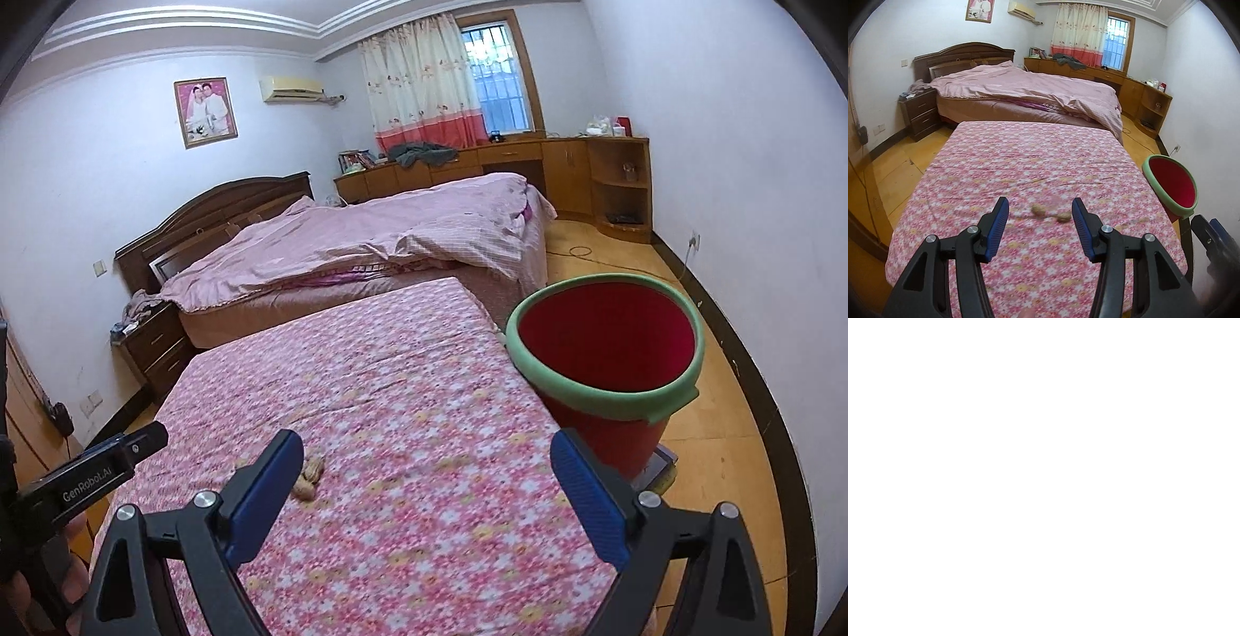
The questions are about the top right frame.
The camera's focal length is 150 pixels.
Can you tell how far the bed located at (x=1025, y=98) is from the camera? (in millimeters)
986 millimeters

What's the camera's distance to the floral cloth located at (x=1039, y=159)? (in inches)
14.3 inches

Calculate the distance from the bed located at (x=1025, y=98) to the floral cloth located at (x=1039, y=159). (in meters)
0.771 meters

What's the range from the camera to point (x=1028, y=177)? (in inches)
12.3 inches

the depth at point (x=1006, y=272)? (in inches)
6.3 inches

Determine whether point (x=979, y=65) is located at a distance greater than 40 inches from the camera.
yes

